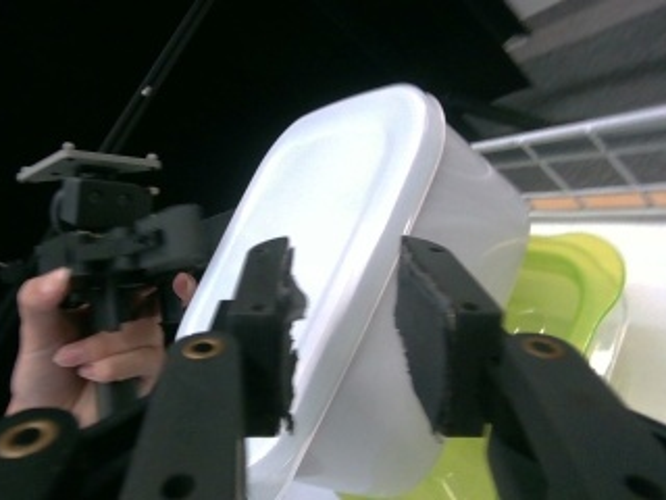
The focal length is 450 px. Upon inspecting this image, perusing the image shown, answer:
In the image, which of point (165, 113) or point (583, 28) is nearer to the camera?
point (165, 113)

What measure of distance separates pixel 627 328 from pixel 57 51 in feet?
3.948

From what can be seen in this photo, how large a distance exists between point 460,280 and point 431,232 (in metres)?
0.038

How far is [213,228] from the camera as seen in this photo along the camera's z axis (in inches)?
8.92

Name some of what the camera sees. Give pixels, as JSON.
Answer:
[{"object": "white box", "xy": [356, 196]}, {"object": "wire shelf", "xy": [635, 130]}]

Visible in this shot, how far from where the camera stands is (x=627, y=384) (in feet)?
0.523

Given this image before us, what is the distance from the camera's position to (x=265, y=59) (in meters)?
1.218

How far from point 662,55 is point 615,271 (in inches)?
57.12

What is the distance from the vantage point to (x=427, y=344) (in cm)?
8.3

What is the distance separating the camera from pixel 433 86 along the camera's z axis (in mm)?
1445

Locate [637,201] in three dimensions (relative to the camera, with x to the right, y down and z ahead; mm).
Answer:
(123, -20, 188)

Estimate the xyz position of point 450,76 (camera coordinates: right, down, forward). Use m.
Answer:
(0.352, -0.523, 1.380)

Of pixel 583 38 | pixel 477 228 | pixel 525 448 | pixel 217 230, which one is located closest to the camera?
pixel 525 448

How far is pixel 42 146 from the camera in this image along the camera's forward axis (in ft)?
3.246

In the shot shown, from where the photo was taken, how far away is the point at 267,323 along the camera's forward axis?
75 mm

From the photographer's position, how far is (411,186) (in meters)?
0.113

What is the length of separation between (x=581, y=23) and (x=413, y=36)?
681 millimetres

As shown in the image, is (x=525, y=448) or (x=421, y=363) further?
(x=421, y=363)
